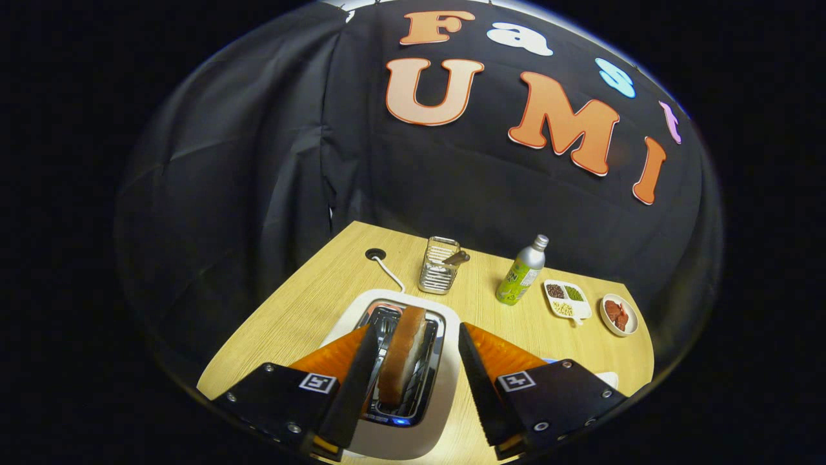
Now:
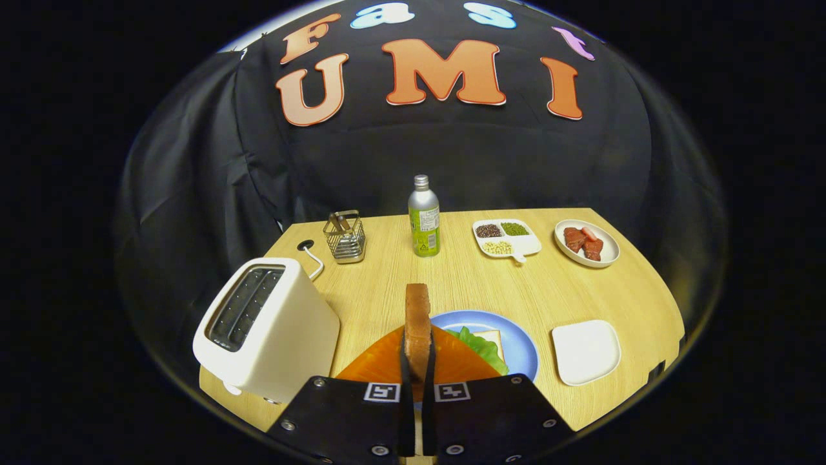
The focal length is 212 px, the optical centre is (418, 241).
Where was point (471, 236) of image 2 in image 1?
[542, 292]
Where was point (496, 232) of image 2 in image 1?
[560, 294]
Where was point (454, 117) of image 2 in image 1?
[559, 174]
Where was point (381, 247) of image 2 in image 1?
[463, 283]
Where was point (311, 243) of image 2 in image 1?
[382, 253]
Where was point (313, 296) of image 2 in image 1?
hidden
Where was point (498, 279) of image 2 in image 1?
[560, 336]
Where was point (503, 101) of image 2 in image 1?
[605, 173]
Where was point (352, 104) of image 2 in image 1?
[468, 121]
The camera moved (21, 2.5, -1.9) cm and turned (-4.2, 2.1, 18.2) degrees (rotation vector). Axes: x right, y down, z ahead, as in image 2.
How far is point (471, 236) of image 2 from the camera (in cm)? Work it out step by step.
Match in image 1: (542, 292)
Lens distortion: too large to triangulate
Estimated depth ~ 55.1 cm
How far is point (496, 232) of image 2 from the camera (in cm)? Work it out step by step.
Match in image 1: (560, 294)
Lens distortion: too large to triangulate
Estimated depth ~ 53.0 cm
